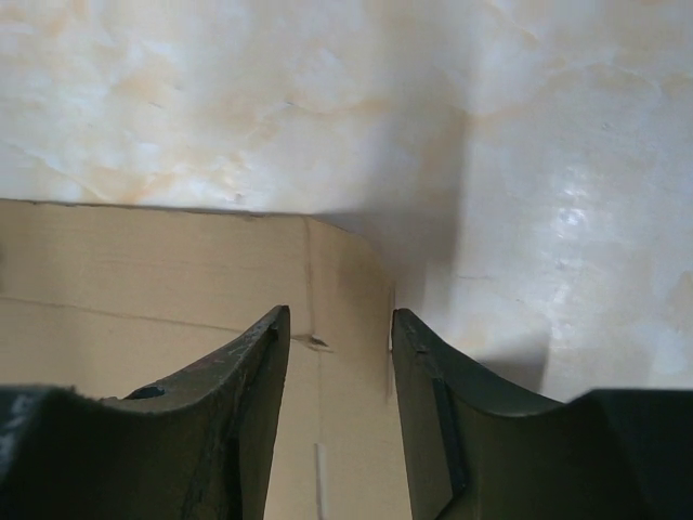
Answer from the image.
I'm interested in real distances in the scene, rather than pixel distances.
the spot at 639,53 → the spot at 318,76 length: 10.6 cm
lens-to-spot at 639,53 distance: 13.1 cm
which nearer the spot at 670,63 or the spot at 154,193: the spot at 670,63
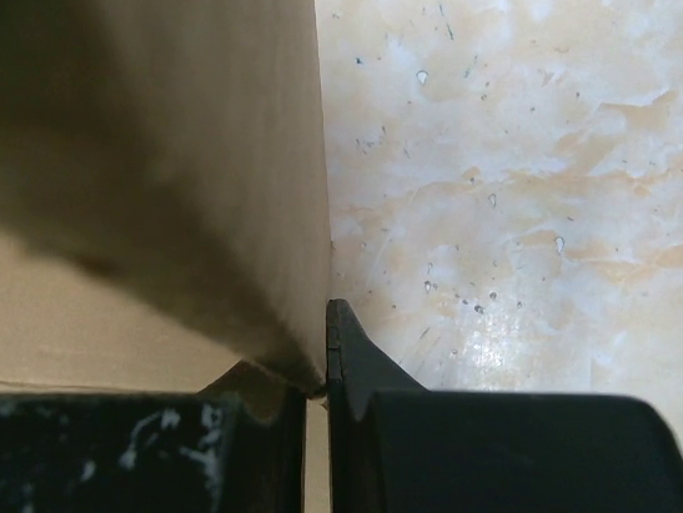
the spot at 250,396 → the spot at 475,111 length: 15.4 cm
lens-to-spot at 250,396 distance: 7.9 cm
